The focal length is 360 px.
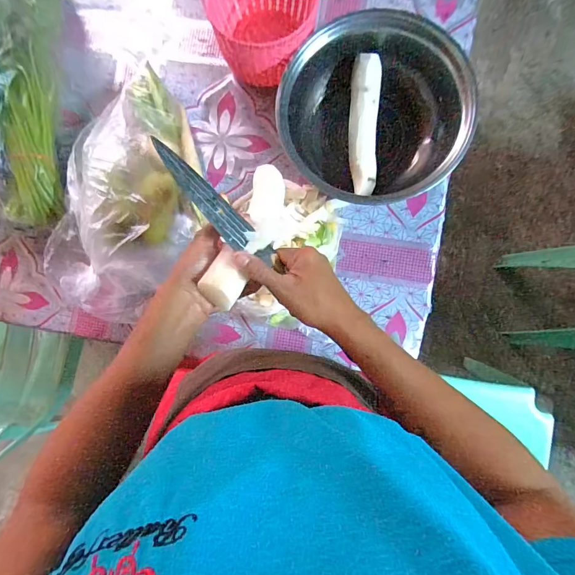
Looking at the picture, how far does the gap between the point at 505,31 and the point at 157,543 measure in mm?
1715

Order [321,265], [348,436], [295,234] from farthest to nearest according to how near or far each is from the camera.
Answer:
[295,234], [321,265], [348,436]

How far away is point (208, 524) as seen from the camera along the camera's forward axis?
16.2 cm

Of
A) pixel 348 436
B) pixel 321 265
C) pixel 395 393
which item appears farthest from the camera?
pixel 321 265

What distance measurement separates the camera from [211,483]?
0.182 m

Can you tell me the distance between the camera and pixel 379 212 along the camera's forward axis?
24.51 inches

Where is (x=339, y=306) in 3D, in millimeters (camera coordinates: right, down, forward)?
(49, 19, 352)

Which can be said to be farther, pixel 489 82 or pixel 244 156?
pixel 489 82

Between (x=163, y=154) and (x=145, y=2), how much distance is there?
1.685 ft

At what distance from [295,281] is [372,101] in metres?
0.393

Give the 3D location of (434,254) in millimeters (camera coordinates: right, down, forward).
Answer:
(242, -54, 614)

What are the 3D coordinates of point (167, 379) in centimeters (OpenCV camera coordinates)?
(-12.1, 9.3, 35.4)

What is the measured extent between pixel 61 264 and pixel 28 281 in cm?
12.0

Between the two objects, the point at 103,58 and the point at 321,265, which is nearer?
the point at 321,265

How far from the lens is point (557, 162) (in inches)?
51.83

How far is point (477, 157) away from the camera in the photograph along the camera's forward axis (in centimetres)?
130.9

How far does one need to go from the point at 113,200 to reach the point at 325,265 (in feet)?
1.116

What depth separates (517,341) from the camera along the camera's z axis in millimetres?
1251

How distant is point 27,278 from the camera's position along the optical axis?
0.617 meters

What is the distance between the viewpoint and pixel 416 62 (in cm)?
60.1

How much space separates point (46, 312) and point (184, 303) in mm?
411

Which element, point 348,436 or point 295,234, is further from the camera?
point 295,234

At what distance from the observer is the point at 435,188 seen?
62.2 centimetres
